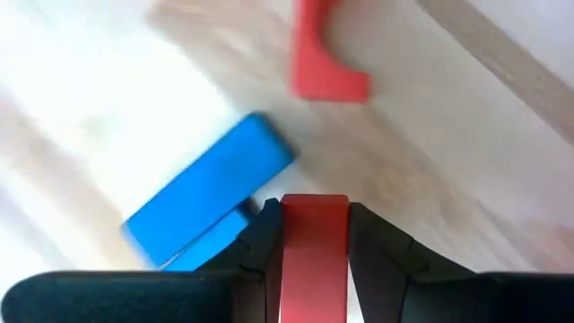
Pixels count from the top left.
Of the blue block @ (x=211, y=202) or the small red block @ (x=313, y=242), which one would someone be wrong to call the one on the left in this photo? the small red block
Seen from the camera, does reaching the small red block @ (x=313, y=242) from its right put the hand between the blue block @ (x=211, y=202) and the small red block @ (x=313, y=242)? no
